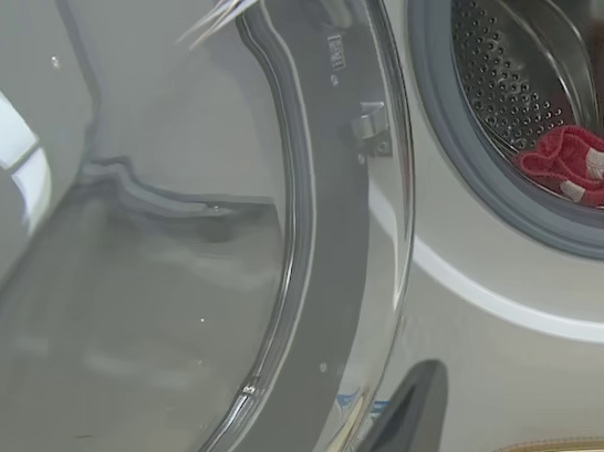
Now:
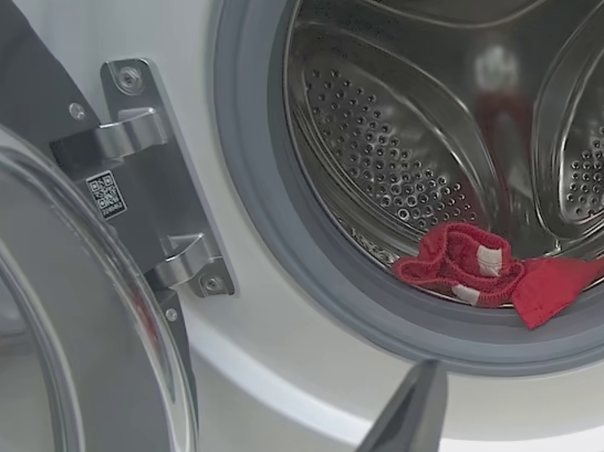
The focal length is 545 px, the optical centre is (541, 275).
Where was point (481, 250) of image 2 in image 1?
[591, 152]
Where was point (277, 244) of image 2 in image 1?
[433, 117]
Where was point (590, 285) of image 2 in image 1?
out of view
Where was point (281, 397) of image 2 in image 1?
[415, 252]
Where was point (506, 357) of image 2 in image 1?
[603, 242]
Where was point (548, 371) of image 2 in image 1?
out of view
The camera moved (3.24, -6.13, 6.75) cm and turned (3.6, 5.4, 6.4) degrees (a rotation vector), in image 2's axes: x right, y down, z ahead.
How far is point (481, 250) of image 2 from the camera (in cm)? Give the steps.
In image 1: (591, 152)
Lens distortion: small
With the camera's turn undone = (591, 152) rotated by (-3.6, -5.4, -6.4) degrees = (527, 186)
Disparity in y = 186 - 250 = -64 px
Pixels from centre = 186 - 275 = -89 px
Depth = (focal length · move down - pixels from centre · move ahead) / disparity = (545 · (-6.13) - (-89) · 6.75) / (-64) = (-3340.85 - (-600.75)) / (-64) = -2740.1 / (-64) = 42.8 cm
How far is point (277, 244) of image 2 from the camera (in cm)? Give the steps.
In image 1: (433, 117)
Lens distortion: small
With the camera's turn undone = (433, 117) rotated by (-3.6, -5.4, -6.4) degrees = (365, 166)
Disparity in x = 365 - 277 = 88 px
Pixels from centre = 365 - 541 = -176 px
Depth = (focal length · move right - pixels from centre · move ahead) / disparity = (545 · 3.24 - (-176) · 6.75) / 88 = (1765.8 - (-1188)) / 88 = 2953.8 / 88 = 33.6 cm
